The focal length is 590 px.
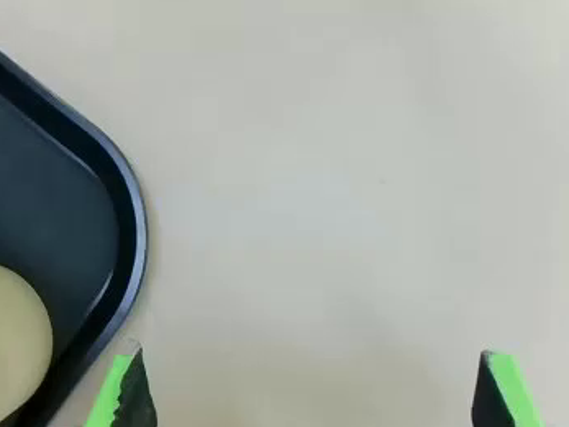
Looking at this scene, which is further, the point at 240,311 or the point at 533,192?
the point at 533,192

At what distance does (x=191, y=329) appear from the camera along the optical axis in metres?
0.245

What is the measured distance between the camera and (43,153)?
24.6cm

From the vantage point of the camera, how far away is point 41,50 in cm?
25.5

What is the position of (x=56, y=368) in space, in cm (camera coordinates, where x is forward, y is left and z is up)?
(23.2, 9.6, -6.5)

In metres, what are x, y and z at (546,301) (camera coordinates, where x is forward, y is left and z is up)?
(0.264, -0.126, -0.043)

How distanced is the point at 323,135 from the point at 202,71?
62 mm

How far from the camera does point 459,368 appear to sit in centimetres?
25.5

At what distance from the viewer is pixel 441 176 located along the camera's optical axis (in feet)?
0.875

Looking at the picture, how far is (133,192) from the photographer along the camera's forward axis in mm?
239

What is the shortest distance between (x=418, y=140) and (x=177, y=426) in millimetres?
166

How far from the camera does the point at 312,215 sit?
0.258 meters

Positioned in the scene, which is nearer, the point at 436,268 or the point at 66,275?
the point at 66,275

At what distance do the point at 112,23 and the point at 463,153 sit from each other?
0.176m

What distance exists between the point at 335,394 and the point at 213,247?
82 mm

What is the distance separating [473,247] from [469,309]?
2.9cm

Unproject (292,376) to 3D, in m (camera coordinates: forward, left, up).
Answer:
(0.247, -0.003, -0.070)

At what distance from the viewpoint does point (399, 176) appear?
0.264 metres

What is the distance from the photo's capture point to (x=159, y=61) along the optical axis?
0.852ft

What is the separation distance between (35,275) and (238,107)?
4.55 inches
